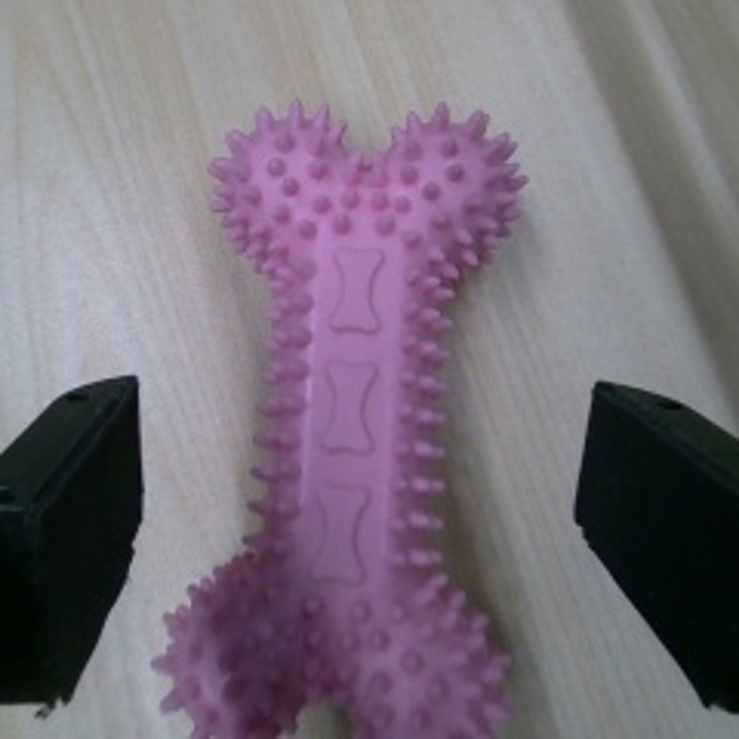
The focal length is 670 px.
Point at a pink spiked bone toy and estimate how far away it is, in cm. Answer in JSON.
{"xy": [334, 617], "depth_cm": 10.7}
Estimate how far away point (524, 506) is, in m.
0.134
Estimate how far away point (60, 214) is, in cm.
15.7
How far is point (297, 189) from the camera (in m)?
0.122
